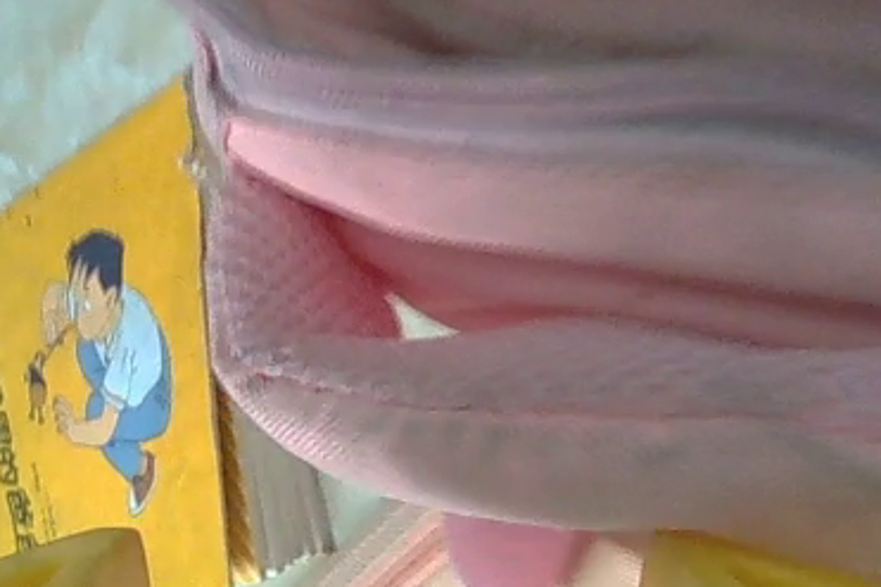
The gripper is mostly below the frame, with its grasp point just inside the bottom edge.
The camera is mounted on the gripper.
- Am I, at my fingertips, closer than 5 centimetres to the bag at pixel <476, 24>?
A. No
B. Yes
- A. No
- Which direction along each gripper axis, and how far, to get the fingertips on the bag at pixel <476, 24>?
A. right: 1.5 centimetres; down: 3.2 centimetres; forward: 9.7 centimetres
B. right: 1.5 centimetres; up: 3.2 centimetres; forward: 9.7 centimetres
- B. right: 1.5 centimetres; up: 3.2 centimetres; forward: 9.7 centimetres
